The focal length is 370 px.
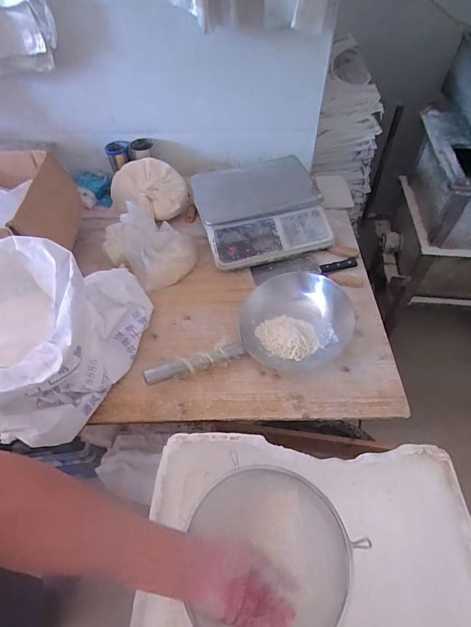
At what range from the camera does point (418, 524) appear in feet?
2.20

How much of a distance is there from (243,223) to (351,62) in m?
1.04

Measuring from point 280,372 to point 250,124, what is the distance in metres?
0.81

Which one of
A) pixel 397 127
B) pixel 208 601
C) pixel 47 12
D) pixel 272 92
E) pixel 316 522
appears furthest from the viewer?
pixel 397 127

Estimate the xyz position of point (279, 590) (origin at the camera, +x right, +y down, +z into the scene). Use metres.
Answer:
(0.057, 0.358, 0.477)

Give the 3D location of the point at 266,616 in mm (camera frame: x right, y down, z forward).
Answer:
(39, 374, 456)

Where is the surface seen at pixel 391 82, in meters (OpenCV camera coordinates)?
(0.593, -0.878, 1.404)

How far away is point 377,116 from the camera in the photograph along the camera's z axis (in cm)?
124.8

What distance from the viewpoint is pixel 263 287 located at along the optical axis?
2.789 ft

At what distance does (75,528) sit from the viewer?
15.05 inches

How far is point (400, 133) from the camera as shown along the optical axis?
59.16 inches

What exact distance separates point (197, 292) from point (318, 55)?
721mm

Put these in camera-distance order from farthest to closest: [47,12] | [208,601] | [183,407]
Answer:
[47,12], [183,407], [208,601]

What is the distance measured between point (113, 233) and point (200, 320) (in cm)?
33.4

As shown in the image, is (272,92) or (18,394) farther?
(272,92)

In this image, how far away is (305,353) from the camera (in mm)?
784

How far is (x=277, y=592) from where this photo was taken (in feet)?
1.56

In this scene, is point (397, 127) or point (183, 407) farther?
point (397, 127)

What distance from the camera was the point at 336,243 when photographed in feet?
3.28

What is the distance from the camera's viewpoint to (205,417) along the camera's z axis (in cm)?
72.3

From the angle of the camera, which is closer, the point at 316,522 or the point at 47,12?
the point at 316,522

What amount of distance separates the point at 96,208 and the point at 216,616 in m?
1.09

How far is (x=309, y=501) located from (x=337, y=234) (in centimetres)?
73.4
